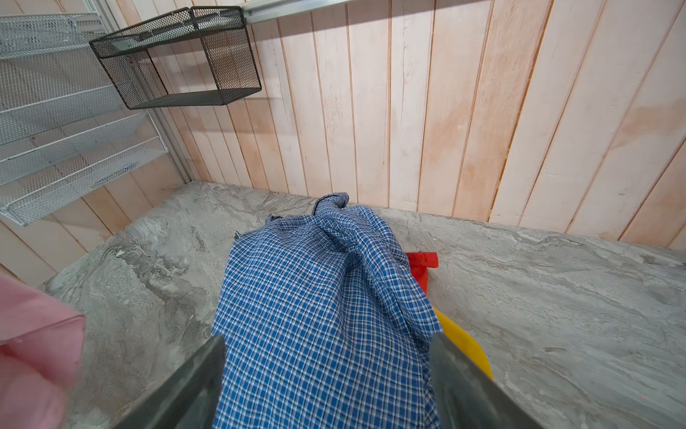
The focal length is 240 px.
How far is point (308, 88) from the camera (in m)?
0.500
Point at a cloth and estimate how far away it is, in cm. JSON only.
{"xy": [327, 325], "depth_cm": 18.0}
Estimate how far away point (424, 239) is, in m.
0.450
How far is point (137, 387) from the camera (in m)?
0.328
